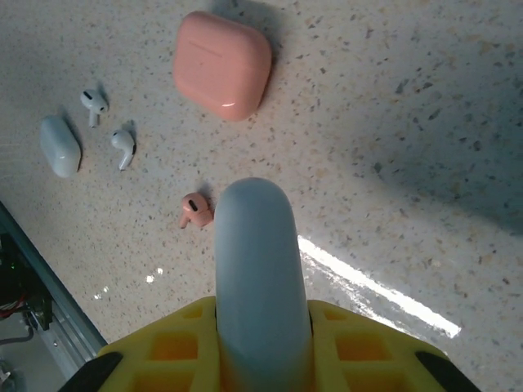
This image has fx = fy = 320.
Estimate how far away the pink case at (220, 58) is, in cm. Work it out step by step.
Actual size ≈ 4.2 cm
Endpoints: (205, 107), (233, 22)
Apparent size = √((233 - 205)² + (107 - 22)²) = 89 px
Depth = focal length · actual size / apparent size = 320 · 4.2 / 89 = 15.1 cm
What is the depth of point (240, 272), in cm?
7.1
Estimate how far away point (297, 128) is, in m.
0.152
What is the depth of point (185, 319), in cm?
7.7
